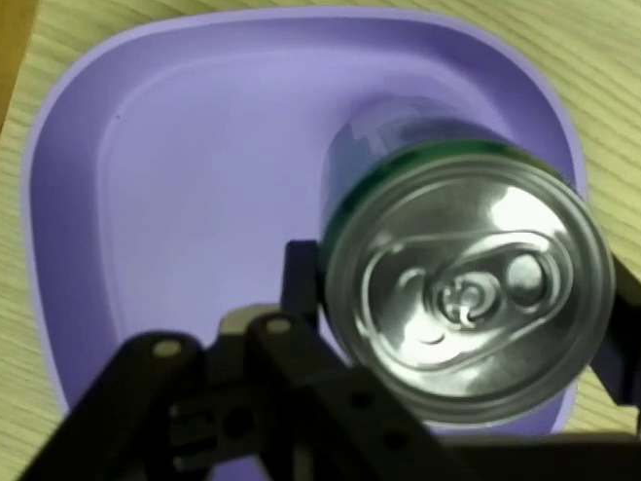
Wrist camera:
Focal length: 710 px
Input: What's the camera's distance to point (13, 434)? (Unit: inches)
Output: 11.7 inches from the camera.
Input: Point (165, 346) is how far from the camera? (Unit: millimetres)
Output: The depth is 117 millimetres.
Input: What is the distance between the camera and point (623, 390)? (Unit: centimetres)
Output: 13.8 centimetres from the camera.
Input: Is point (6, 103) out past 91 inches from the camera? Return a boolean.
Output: False
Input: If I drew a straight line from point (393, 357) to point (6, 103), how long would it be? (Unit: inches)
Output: Looks like 40.2 inches.
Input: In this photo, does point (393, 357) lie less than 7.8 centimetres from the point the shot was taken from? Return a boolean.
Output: False
